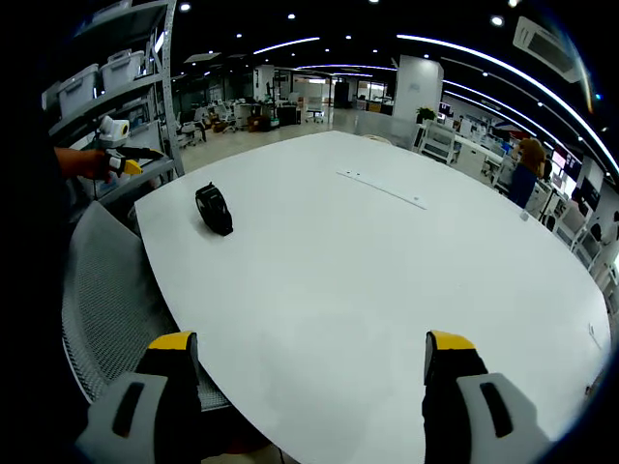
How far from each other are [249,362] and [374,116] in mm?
1437

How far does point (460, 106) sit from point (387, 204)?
6.28m

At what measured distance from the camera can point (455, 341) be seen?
7.9cm

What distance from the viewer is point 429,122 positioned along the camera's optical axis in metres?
2.22

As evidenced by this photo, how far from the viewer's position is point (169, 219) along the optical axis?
0.42 m

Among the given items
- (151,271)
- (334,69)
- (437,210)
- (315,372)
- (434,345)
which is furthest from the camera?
(334,69)

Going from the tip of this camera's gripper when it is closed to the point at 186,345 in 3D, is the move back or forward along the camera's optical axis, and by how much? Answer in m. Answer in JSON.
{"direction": "back", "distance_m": 0.046}

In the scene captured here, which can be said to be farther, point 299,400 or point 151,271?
point 151,271

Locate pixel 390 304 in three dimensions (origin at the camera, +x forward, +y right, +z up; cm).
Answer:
(28.4, 11.6, -9.8)

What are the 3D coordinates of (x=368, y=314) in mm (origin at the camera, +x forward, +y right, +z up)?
(271, 78, -108)

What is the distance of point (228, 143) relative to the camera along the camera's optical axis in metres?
3.53

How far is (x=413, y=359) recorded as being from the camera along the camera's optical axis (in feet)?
0.71

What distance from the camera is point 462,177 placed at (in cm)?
76.2

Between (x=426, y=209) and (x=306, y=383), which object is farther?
(x=426, y=209)

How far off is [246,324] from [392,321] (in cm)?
20.6

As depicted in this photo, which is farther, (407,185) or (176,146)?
(176,146)

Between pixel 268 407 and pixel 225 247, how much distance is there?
28.3 centimetres

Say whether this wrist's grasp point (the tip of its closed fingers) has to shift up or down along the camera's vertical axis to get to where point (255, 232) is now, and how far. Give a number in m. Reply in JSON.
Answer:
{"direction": "up", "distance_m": 0.076}

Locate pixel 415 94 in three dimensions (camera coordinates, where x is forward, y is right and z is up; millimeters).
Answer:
(3771, 2611, 3719)

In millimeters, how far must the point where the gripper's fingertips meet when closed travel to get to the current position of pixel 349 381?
137

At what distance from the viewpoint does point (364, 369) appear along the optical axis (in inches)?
8.28

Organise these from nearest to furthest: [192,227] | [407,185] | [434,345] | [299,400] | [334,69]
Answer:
1. [434,345]
2. [299,400]
3. [192,227]
4. [407,185]
5. [334,69]

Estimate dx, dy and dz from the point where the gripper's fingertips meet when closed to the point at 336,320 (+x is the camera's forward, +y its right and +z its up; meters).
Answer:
(0.139, 0.027, -0.050)

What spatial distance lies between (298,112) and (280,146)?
4.77m

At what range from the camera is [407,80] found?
145.68 inches

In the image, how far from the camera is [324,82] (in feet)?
16.05

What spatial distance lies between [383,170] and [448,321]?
0.57m
